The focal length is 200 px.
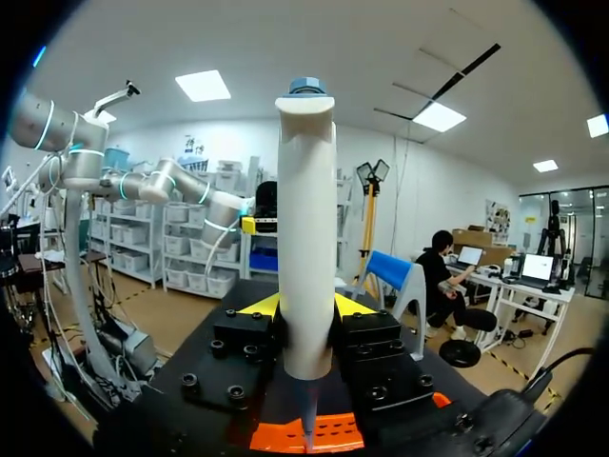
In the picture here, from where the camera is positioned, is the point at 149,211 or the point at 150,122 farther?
the point at 150,122

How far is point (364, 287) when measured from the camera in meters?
2.114

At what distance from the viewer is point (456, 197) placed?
2953 millimetres

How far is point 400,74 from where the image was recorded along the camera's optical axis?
1449 millimetres

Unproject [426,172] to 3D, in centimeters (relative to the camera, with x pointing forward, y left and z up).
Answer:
(290.7, -199.7, 84.0)

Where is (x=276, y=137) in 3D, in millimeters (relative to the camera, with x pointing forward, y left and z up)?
(2728, 470, 1239)

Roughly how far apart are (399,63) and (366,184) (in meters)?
1.560

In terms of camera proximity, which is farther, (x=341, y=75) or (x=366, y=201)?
(x=366, y=201)

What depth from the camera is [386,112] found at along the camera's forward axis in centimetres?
225.6

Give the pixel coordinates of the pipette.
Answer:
[307,220]

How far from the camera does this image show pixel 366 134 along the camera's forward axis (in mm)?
2819

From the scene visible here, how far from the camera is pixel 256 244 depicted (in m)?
2.743

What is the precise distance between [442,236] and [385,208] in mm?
1284

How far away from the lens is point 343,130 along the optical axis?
9.160 feet

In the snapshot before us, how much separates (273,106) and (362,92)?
1.202 metres

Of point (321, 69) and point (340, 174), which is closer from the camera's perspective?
point (321, 69)

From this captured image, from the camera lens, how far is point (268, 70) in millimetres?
1659

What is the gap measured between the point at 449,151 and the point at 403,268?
3.768m
